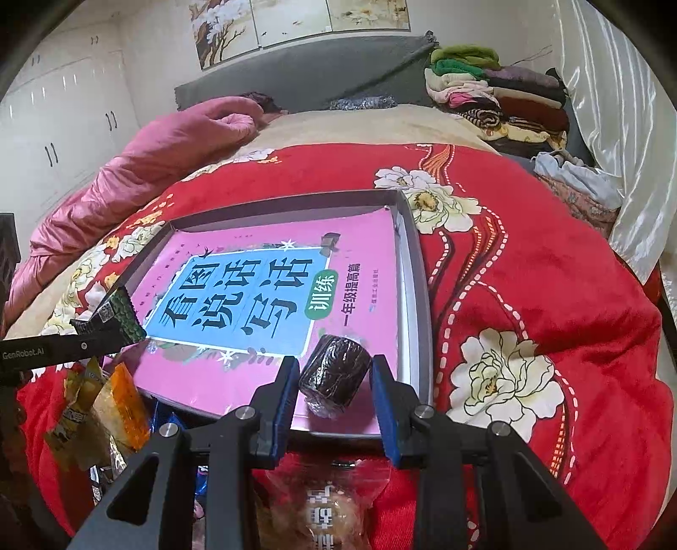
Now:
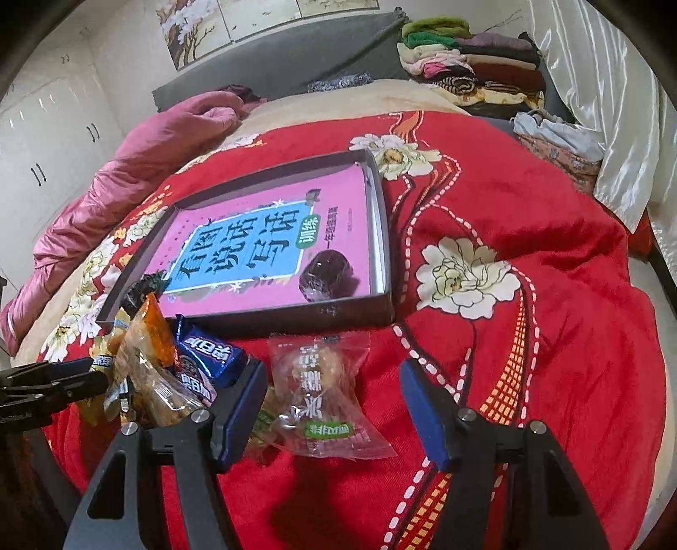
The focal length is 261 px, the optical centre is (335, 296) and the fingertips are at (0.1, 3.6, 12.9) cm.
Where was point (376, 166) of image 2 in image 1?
[410, 215]
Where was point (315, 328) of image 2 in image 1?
[324, 448]
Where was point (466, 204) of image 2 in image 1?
[514, 284]
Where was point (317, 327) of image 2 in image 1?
[326, 447]
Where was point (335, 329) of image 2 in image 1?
[348, 454]
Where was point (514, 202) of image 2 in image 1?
[563, 283]
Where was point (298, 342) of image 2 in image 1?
[301, 474]
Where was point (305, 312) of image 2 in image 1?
[310, 437]
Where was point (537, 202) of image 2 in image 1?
[582, 283]
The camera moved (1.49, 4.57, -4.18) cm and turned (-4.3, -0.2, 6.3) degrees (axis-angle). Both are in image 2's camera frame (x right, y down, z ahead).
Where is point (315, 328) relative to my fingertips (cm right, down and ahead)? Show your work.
In image 1: (324, 448)
Lens distortion: too large to triangulate
Estimated depth ≈ 15.5 cm
Right of the camera = (x − centre x) × depth ÷ focal length = (315 − 335) × 15.5 ÷ 261 = -1.2 cm
Down from the camera = (y − centre y) × depth ÷ focal length = (328 − 296) × 15.5 ÷ 261 = 1.9 cm
Offset = (right, down, depth) − fingertips = (-1.2, 1.9, 15.5) − (0.1, 3.6, 12.9) = (-1.3, -1.7, 2.6) cm
Is that point where the fingertips would close? no
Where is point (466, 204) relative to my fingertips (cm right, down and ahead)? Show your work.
In image 1: (514, 284)
Lens distortion: too large to triangulate
Estimated depth ≈ 19.6 cm
Right of the camera ≈ 11.4 cm
Down from the camera ≈ -8.0 cm
Offset = (right, down, depth) − fingertips = (11.4, -8.0, 19.6) − (0.1, 3.6, 12.9) = (11.3, -11.6, 6.7) cm
Is that point where the fingertips would close? no
